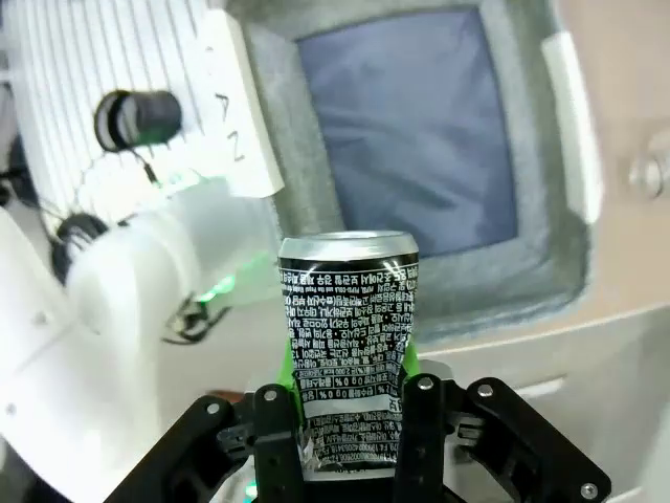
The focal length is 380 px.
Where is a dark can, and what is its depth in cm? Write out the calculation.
Location: (348, 282)
Endpoints: (292, 353), (406, 348)
Span in pixels = √((406 − 292)² + (353 − 348)²) = 114 px
Actual span ≈ 3.5 cm
Distance from the camera = focal length × actual span ÷ span in pixels = 380 × 3.5 ÷ 114 = 11.7 cm
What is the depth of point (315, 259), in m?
0.110
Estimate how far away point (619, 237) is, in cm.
27.7
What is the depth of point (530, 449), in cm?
7.7
